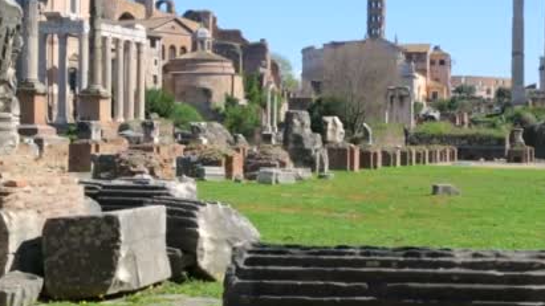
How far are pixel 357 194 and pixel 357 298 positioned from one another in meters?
15.3

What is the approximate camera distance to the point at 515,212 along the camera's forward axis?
55.0 feet

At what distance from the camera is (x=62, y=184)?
8.60 meters

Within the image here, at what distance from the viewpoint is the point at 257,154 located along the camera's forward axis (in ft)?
88.9

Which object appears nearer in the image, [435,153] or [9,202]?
[9,202]

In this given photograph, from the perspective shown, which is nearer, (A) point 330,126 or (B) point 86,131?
(B) point 86,131

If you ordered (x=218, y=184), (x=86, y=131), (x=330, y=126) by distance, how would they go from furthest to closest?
(x=330, y=126), (x=86, y=131), (x=218, y=184)

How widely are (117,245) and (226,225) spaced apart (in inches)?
63.4

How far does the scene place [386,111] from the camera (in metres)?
68.0

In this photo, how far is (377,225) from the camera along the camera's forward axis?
13.8m

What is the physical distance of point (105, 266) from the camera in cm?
738

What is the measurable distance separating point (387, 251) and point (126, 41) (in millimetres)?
56747

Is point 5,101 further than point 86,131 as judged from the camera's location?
No

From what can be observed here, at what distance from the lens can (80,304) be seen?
23.7 feet

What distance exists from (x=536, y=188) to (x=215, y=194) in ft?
29.8

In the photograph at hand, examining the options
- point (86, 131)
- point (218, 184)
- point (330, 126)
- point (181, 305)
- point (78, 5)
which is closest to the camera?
point (181, 305)

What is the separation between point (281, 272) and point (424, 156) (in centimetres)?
3806

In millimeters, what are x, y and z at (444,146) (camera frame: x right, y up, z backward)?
(8575, 328, -52875)

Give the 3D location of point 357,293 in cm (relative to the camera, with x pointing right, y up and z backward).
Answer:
(46, -77, -582)

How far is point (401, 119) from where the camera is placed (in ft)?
219

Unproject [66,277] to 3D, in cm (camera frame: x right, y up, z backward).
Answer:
(-142, -86, -742)

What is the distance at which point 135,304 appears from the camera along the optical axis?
7357mm

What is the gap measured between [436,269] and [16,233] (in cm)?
328
